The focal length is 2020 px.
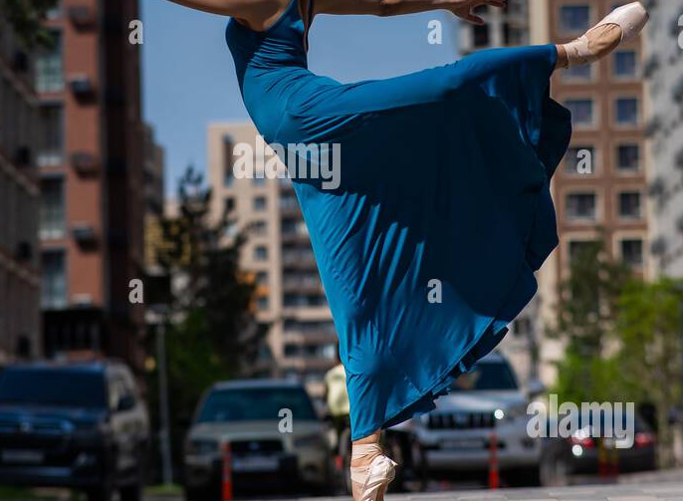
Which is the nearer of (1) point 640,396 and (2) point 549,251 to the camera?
(2) point 549,251

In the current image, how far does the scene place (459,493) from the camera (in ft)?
43.5

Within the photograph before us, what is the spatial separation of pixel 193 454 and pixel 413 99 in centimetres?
1675

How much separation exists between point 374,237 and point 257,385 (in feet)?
58.2

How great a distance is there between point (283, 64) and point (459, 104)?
68 cm

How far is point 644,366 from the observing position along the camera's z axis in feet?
226

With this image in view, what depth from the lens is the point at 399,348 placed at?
24.9 ft

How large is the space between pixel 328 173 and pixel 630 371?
62.9 metres

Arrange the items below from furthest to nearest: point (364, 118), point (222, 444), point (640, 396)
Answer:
point (640, 396)
point (222, 444)
point (364, 118)

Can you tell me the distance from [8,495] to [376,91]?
17326 mm

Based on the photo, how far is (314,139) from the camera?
24.6 feet

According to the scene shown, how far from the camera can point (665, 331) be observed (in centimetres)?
6820

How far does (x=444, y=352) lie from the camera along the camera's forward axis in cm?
763

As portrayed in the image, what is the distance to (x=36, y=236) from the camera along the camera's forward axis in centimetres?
7472

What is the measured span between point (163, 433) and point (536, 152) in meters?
35.5

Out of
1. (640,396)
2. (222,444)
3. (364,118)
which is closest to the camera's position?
(364,118)

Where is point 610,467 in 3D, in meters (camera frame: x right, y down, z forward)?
(5.19, 4.18, 39.12)

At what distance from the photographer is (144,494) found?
37547mm

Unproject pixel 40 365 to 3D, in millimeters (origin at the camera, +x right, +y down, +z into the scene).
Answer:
(-3790, 1441, 25332)

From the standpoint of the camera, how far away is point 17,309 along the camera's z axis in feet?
237

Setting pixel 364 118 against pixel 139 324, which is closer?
pixel 364 118

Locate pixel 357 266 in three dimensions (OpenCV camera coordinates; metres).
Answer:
(0.06, 0.06, 7.60)
